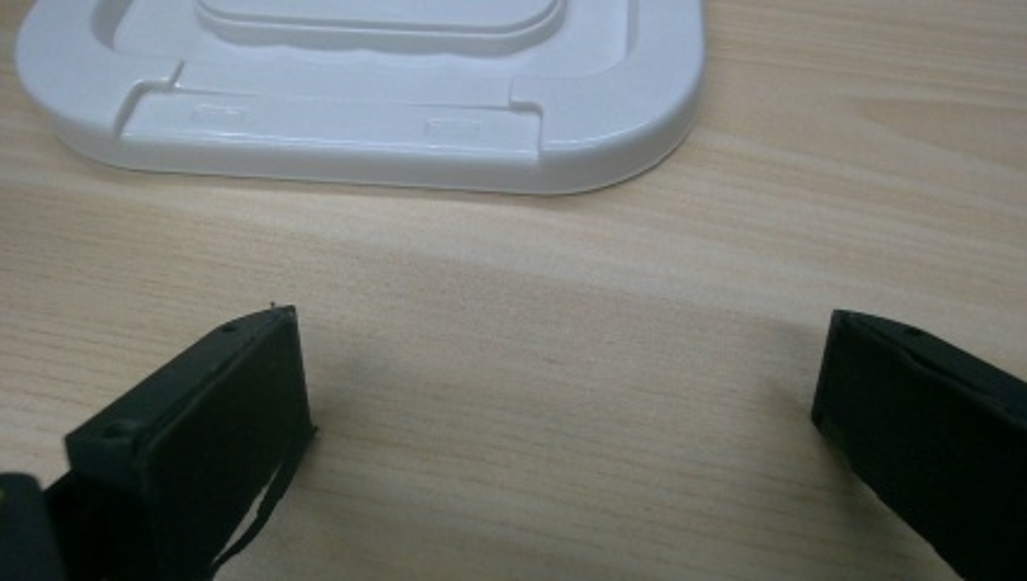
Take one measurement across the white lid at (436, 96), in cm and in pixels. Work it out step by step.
Real size: about 15.0 cm
Edges: (35, 96), (698, 96)
Size in the image = 698 - 35 = 663 px
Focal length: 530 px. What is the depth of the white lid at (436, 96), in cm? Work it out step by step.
Depth = focal length * real size / size in the image = 530 * 15.0 / 663 = 12.0 cm
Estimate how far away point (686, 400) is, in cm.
9.9
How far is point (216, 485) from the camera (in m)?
0.06
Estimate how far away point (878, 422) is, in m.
0.07
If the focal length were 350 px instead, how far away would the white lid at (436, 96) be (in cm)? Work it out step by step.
Depth = focal length * real size / size in the image = 350 * 15.0 / 663 = 7.9 cm
